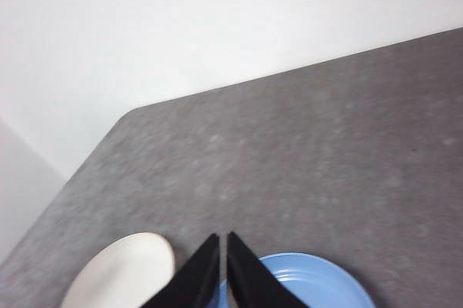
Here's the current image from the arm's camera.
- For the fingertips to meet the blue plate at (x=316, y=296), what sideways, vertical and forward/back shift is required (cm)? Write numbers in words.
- ten centimetres right, twenty centimetres down, twenty centimetres forward
